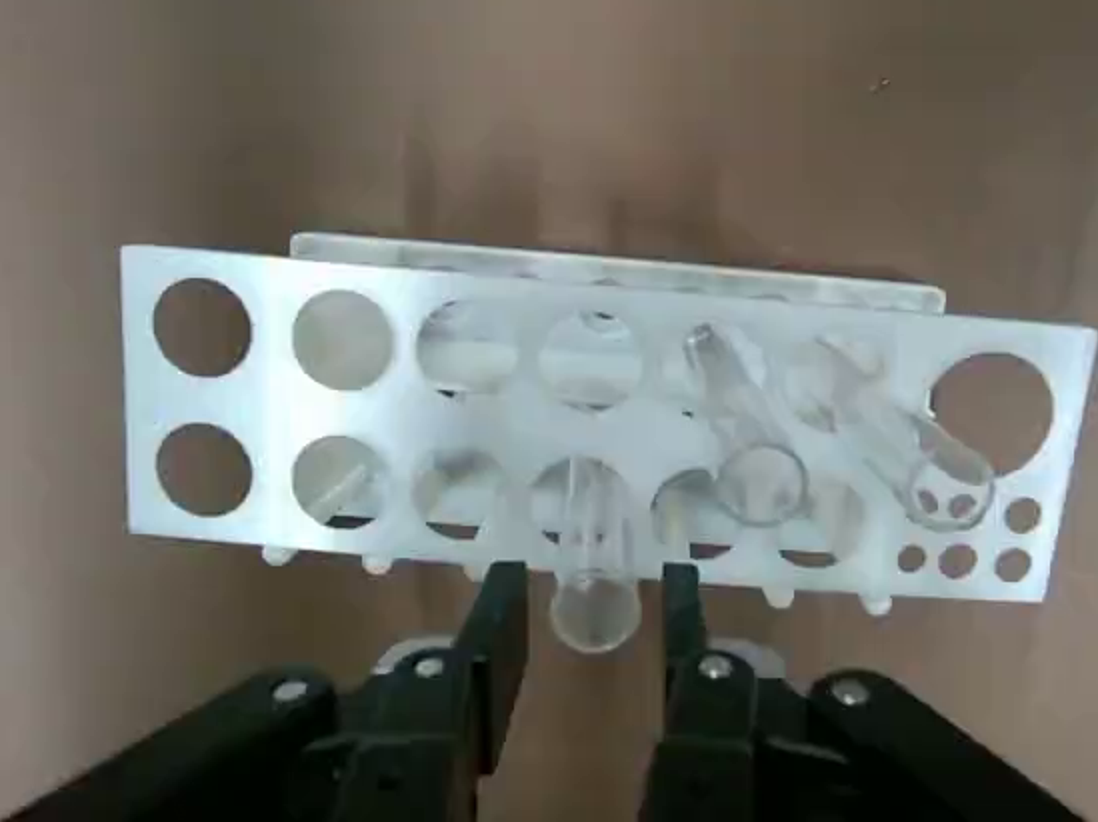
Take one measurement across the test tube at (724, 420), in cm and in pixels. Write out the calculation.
True size ≈ 4.5 cm
Opposite edges: (684, 349), (782, 520)
Apparent size = √((782 - 684)² + (520 - 349)²) = 197 px
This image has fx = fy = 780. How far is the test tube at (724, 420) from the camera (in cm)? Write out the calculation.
Depth = focal length × true size / apparent size = 780 × 4.5 / 197 = 17.8 cm
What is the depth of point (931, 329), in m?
0.174
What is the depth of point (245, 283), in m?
0.172
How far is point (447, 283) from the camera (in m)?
0.172
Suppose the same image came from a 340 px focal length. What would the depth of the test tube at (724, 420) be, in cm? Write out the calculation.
Depth = focal length × true size / apparent size = 340 × 4.5 / 197 = 7.8 cm
